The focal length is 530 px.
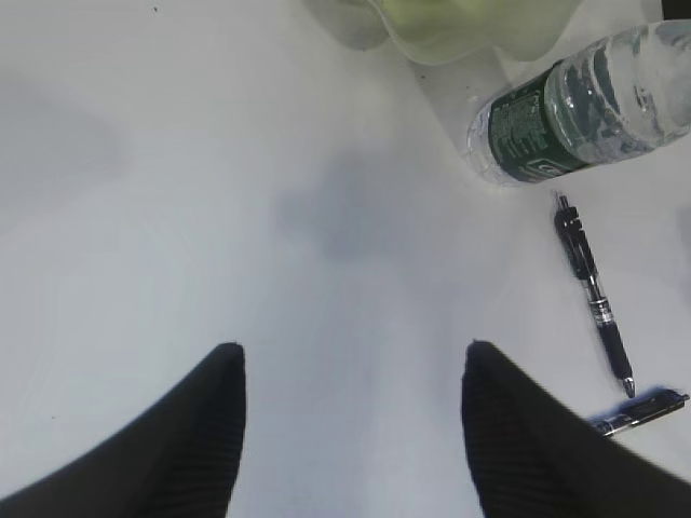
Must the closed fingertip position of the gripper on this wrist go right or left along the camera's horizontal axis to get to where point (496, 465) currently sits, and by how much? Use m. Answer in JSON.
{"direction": "right", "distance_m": 0.025}

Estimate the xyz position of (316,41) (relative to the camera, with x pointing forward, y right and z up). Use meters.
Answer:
(0.322, -0.018, 0.121)

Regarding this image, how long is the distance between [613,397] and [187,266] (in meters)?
0.300

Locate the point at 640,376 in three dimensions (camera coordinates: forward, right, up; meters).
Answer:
(0.381, 0.209, -0.095)

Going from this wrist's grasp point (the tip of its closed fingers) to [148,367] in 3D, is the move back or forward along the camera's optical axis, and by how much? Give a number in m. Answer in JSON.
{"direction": "forward", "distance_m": 0.157}

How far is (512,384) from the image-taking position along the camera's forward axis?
0.318 ft

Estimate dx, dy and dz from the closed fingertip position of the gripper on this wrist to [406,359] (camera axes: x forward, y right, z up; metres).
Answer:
(0.203, 0.035, -0.040)

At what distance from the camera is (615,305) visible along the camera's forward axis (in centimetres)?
37.8

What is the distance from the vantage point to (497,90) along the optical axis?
0.361 meters

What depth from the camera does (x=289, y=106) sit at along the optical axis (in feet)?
1.028

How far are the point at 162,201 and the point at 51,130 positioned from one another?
63 millimetres

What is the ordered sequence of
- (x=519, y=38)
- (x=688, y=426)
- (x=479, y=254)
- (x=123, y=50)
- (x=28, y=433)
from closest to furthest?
1. (x=28, y=433)
2. (x=123, y=50)
3. (x=519, y=38)
4. (x=479, y=254)
5. (x=688, y=426)

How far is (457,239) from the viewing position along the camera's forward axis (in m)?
0.342

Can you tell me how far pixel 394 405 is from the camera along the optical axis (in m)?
0.319

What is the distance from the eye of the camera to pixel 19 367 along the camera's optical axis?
0.851ft

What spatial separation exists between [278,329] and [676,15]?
14.97 inches

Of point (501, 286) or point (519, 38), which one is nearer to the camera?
point (519, 38)

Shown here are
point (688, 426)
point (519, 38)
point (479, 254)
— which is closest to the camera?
point (519, 38)

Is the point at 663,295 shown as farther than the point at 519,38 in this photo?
Yes

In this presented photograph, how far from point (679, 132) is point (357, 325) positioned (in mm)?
189

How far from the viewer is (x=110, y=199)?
0.912 ft

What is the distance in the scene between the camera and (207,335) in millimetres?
288

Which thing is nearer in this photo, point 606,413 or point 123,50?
point 123,50

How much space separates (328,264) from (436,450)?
132mm

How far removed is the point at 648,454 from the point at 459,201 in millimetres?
228

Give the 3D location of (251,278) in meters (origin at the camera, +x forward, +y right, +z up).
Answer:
(0.298, -0.053, -0.021)

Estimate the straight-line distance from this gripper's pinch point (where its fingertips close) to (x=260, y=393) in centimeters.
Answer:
18.8
